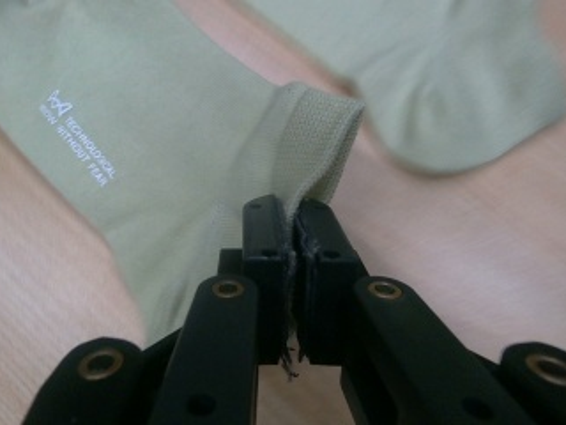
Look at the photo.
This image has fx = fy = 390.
- In terms of distance from the camera, by what margin does the point at [547, 91] exceed the point at [57, 190]?
a: 1.9 cm
b: 9.5 cm
c: 5.6 cm
d: 3.3 cm
- d
- In terms of distance from the camera, by what margin does the point at [565, 209] exceed the point at [30, 367]?
a: 13.4 cm
b: 6.6 cm
c: 1.6 cm
d: 3.2 cm
- d
- In terms of distance from the camera, by what margin does the point at [536, 195] exceed the point at [305, 156]?
a: 1.0 cm
b: 3.5 cm
c: 1.8 cm
d: 6.5 cm
- b
- how far is it the point at [536, 195] to the point at [57, 190]
a: 8.9 cm
b: 17.0 cm
c: 4.7 cm
- b
- How far into the scene is the point at [522, 193], counting from the camera?
a: 8.5 cm
b: 5.0 cm
c: 14.6 cm
d: 24.9 cm
- c
